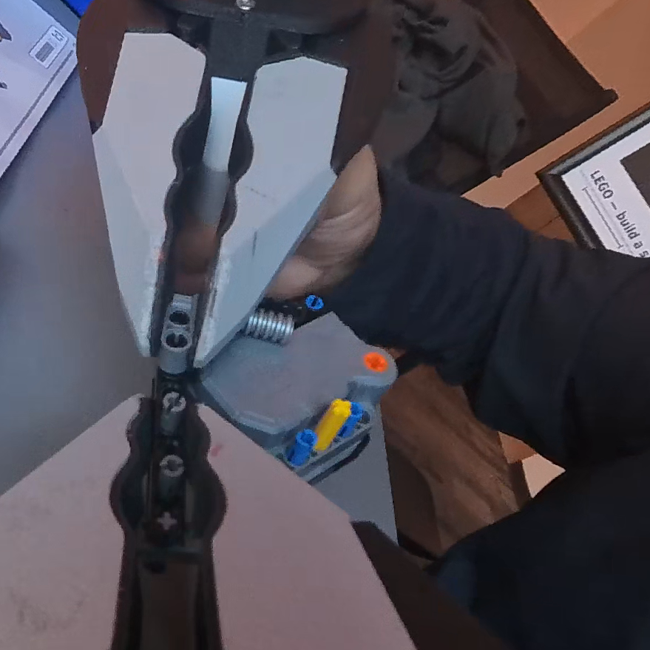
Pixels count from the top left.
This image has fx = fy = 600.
[INFO] greater camera distance (the spot at (154, 325), the spot at (557, 458)): The spot at (557, 458)
[INFO] camera range to the smooth grey assembly at (292, 398): 5.8 in
[INFO] range delta the spot at (559, 378) minus the spot at (357, 6): 7.7 in
